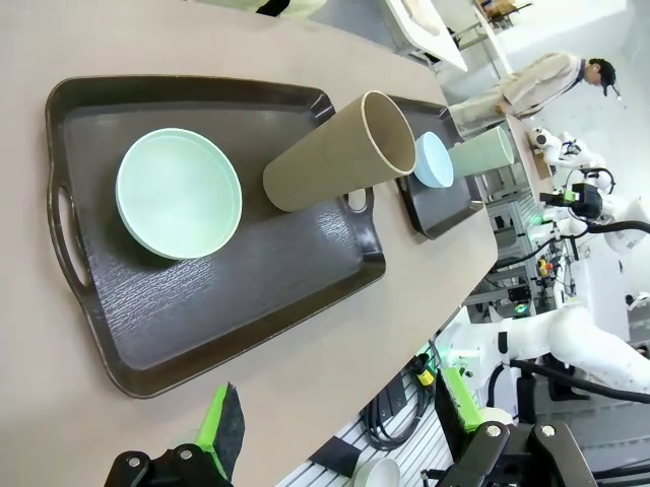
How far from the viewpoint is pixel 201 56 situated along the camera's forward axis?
0.401 m

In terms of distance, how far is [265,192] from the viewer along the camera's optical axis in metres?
0.440

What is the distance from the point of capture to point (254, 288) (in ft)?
1.330

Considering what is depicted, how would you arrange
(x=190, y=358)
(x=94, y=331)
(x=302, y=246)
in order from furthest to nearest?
(x=302, y=246) → (x=190, y=358) → (x=94, y=331)

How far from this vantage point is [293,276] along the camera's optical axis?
0.455 meters

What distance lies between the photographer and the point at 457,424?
10.7 cm

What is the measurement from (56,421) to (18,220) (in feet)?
0.533

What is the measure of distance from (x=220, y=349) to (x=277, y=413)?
0.379ft

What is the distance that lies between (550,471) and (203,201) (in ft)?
1.101

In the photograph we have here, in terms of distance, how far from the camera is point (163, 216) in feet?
1.010

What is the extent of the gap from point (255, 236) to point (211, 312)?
110 mm

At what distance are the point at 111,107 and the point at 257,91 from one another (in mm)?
206

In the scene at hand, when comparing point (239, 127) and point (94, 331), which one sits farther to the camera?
point (239, 127)

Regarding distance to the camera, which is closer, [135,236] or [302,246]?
[135,236]

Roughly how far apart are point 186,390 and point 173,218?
162mm

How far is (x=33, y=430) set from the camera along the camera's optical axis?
19.7cm

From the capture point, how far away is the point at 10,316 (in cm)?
20.5

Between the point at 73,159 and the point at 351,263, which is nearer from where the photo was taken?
the point at 73,159

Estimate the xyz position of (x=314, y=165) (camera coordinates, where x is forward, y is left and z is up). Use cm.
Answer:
(37.0, 0.6, 8.7)

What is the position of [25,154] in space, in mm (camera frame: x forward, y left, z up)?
(229, 245, 80)

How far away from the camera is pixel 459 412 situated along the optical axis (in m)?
0.107

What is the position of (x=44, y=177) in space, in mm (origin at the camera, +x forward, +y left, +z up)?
(244, 232, 62)

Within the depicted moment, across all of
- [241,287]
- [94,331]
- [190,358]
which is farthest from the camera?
[241,287]
